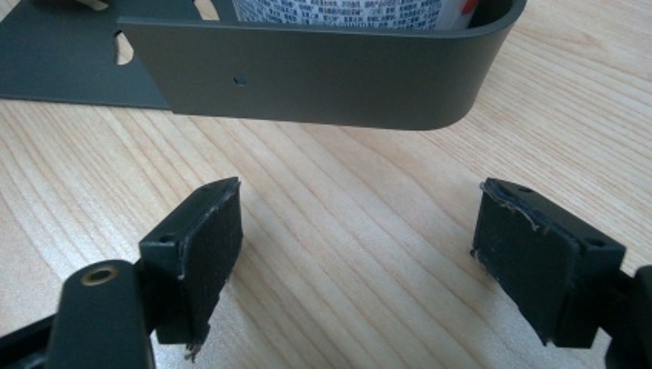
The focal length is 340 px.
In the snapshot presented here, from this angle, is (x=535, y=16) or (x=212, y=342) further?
(x=535, y=16)

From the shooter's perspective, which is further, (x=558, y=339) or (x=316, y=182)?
(x=316, y=182)

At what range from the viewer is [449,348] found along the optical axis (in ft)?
0.29

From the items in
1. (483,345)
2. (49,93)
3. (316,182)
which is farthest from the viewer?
(49,93)

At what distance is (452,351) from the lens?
0.09 meters

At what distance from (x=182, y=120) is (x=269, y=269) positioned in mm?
71

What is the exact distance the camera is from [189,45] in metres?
0.10

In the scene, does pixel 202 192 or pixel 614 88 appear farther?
pixel 614 88

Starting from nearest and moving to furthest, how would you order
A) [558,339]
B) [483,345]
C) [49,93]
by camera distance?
[558,339]
[483,345]
[49,93]

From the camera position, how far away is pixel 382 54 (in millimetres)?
98

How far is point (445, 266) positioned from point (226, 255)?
0.210ft

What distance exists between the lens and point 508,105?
0.13 meters

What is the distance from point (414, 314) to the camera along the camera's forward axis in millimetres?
95

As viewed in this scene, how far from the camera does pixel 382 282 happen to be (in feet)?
0.33

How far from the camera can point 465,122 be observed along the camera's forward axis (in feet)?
0.42

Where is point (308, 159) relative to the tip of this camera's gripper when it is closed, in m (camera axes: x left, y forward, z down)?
(0.015, 0.009, -0.016)

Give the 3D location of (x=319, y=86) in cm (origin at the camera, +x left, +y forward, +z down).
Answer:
(0.2, 11.1, -3.2)

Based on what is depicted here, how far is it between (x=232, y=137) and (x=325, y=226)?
0.05 metres

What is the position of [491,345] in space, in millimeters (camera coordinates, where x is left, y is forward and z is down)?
(-45, 90, 44)

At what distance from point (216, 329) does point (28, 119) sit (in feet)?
0.38

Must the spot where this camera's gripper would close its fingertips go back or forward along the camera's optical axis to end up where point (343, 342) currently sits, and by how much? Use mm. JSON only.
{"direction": "back", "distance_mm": 21}

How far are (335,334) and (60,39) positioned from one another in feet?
0.58

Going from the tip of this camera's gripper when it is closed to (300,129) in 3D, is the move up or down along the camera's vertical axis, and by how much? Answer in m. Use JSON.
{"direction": "up", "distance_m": 0.027}

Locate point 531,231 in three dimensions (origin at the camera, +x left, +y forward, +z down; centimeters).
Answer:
(-4.2, 6.8, 1.0)

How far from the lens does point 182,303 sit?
61 mm

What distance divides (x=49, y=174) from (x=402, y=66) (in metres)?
0.13

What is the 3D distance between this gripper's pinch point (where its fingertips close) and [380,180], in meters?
0.01
